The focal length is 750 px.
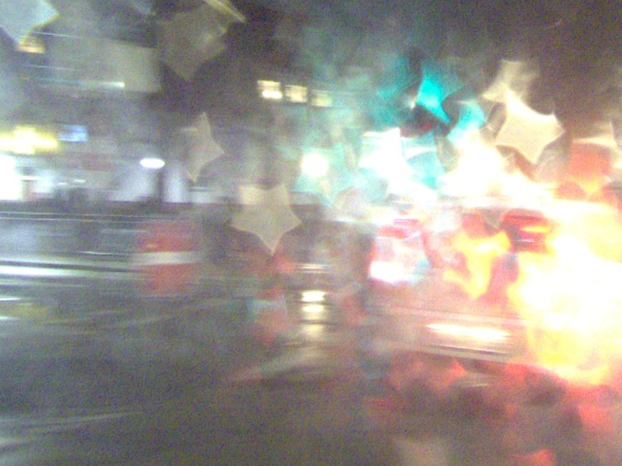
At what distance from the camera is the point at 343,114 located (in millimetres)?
13536

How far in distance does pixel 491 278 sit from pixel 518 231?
0.39 meters

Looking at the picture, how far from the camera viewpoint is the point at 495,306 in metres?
4.64

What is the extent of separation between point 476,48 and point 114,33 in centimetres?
2075

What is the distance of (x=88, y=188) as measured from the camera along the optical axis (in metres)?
6.63

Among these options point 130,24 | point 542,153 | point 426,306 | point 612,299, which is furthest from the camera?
point 542,153

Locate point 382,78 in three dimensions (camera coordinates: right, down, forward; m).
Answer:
(1.30, -2.66, 13.36)

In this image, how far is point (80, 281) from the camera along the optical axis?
21.8 ft

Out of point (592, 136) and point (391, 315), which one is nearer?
point (391, 315)

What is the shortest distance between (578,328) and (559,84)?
3133 centimetres

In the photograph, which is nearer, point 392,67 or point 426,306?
point 426,306

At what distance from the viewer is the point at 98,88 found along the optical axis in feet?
21.1

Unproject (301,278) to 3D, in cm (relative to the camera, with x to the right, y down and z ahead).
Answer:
(-16, 77, 1319)

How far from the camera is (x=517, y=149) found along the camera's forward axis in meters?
31.6

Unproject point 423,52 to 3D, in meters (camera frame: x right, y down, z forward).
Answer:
(4.86, -7.47, 31.81)

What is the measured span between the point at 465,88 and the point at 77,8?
26.2 meters

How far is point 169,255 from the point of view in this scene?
20.2 ft

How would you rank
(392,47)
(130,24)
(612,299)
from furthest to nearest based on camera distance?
(392,47) → (130,24) → (612,299)

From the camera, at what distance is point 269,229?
24965mm

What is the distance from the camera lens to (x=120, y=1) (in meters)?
6.56

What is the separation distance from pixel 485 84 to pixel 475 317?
30.4 metres

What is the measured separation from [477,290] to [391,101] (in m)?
9.23

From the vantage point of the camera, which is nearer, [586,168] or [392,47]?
[392,47]
